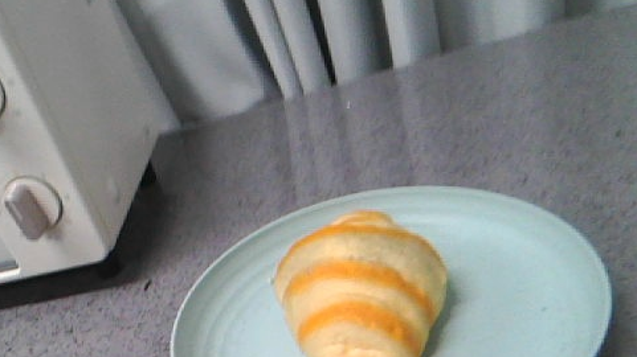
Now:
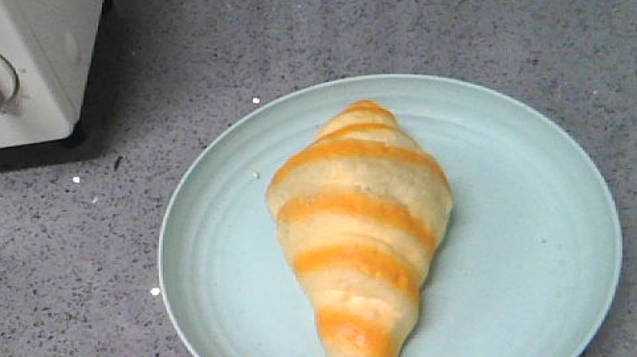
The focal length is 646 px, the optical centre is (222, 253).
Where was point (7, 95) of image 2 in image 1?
[52, 220]
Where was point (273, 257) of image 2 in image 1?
[284, 343]
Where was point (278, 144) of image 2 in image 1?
hidden
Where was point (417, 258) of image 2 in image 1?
[413, 315]
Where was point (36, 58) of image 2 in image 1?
[79, 186]
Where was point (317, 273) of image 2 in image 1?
[318, 334]
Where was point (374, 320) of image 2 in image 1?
out of view
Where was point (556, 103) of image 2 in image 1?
[547, 207]
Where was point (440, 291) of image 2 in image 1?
out of view
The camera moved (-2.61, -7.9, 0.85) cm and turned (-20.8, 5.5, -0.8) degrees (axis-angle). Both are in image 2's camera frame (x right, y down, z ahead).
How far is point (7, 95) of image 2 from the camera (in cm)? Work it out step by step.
Match in image 1: (52, 220)
Lens distortion: small
Without the rotation = (52, 220) rotated by (20.8, -5.5, 0.8) degrees = (-34, -40)
Shift in y = -40 - 95 = -135 px
Pixels from centre = -40 - 253 = -293 px
Depth = (focal length · move down - pixels from centre · move ahead) / shift = (646 · (-7.9) - (-293) · 0.85) / (-135) = (-5103.4 - (-249.05)) / (-135) = -4854.35 / (-135) = 36.0 cm
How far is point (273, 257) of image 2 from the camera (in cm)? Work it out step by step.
Match in image 1: (284, 343)
Lens distortion: small
Without the rotation = (284, 343) rotated by (20.8, -5.5, 0.8) degrees = (222, 106)
Shift in y = 106 - 257 = -151 px
Pixels from centre = 106 - 253 = -147 px
Depth = (focal length · move down - pixels from centre · move ahead) / shift = (646 · (-7.9) - (-147) · 0.85) / (-151) = (-5103.4 - (-124.95)) / (-151) = -4978.45 / (-151) = 33.0 cm
